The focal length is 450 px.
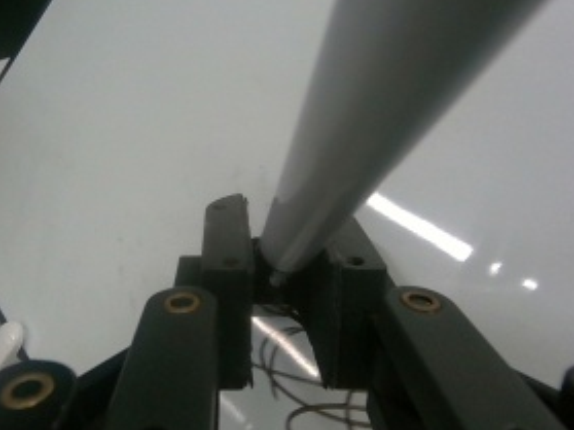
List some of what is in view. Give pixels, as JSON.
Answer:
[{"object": "grey pen", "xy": [404, 85]}]

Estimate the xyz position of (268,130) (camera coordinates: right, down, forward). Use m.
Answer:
(-0.006, -0.025, 0.135)

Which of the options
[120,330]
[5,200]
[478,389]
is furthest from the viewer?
[5,200]

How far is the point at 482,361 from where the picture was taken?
0.06m

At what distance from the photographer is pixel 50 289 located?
0.507ft

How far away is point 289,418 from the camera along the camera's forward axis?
0.363 ft

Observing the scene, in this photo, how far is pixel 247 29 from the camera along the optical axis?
0.15 metres

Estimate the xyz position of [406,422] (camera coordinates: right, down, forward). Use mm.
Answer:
(17, 30, 68)

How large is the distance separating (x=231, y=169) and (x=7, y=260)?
0.347 ft

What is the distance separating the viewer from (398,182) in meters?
0.12

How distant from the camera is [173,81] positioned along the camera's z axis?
6.16 inches

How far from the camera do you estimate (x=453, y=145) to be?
11.7 centimetres

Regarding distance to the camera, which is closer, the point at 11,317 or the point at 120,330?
the point at 120,330

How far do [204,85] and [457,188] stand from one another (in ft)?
0.28

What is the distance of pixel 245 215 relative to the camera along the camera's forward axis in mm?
103

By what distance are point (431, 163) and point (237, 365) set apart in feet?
0.23

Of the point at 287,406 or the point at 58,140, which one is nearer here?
the point at 287,406

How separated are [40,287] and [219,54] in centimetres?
10.7
